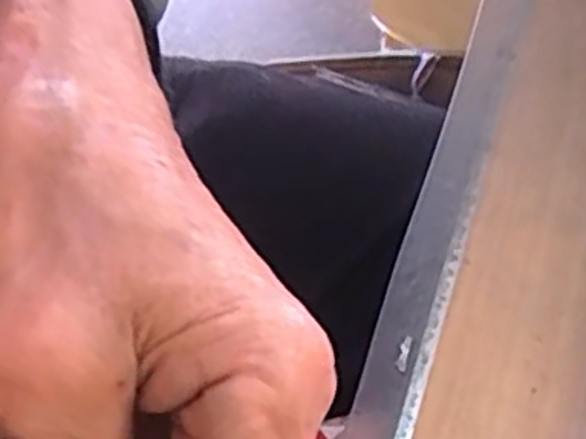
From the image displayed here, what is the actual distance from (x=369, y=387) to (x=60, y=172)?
8.9 centimetres

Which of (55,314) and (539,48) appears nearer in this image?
(55,314)

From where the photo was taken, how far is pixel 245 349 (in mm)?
165

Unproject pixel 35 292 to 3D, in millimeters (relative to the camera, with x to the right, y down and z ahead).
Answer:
(-44, 14, 169)

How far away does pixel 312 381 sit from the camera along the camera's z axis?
6.75 inches

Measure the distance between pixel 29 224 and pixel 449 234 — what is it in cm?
11.5

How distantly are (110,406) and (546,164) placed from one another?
147 millimetres

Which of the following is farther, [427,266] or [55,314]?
[427,266]

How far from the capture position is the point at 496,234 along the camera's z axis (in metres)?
0.243

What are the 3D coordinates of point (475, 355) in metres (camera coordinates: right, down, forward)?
(0.048, 0.036, 0.222)

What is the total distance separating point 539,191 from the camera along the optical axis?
24.8 cm

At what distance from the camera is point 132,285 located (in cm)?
17.1

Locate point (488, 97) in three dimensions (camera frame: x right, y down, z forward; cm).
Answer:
(6.3, -3.9, 27.4)

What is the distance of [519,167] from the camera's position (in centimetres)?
25.5

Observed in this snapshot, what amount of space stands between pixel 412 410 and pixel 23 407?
91 mm

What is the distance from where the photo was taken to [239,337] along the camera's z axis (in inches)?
6.54

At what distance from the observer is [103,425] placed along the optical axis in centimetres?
17.2

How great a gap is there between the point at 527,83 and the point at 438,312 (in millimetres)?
90

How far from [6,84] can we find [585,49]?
176 mm

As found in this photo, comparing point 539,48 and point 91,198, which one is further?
point 539,48

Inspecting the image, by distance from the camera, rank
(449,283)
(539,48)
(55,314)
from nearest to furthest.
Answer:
(55,314), (449,283), (539,48)

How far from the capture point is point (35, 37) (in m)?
0.202

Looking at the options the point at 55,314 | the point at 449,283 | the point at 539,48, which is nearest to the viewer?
the point at 55,314
